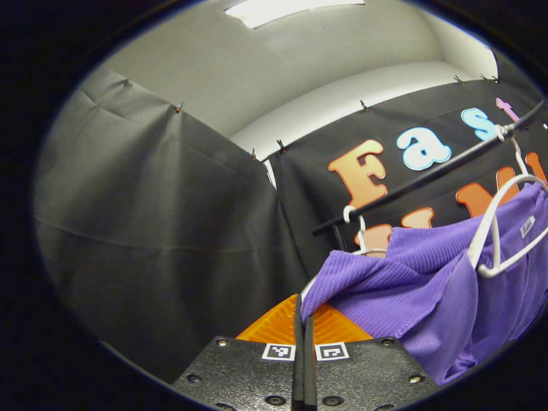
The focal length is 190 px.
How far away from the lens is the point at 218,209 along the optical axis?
1.806ft

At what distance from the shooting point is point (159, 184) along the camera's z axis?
0.41 metres

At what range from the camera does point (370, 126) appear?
0.72 metres

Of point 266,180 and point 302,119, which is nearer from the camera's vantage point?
point 266,180

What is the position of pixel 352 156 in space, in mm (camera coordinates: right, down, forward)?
(342, -253, 730)

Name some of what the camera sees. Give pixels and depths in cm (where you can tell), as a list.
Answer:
- purple garment (431,274): 9.5 cm
- dark rail (431,171)

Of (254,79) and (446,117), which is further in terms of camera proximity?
(254,79)

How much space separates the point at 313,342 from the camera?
68 mm

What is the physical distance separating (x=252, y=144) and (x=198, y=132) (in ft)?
5.92

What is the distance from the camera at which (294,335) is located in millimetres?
78

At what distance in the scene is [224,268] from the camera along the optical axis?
43.6 centimetres

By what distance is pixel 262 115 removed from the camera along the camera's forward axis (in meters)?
2.54

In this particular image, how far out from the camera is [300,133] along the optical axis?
196.1cm

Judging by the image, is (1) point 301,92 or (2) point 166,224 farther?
(1) point 301,92

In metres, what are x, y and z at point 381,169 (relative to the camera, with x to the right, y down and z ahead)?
(0.422, -0.166, 0.623)

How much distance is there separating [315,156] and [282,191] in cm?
26.4

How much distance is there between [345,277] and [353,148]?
78.9 centimetres

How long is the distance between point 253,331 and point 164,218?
0.38 metres
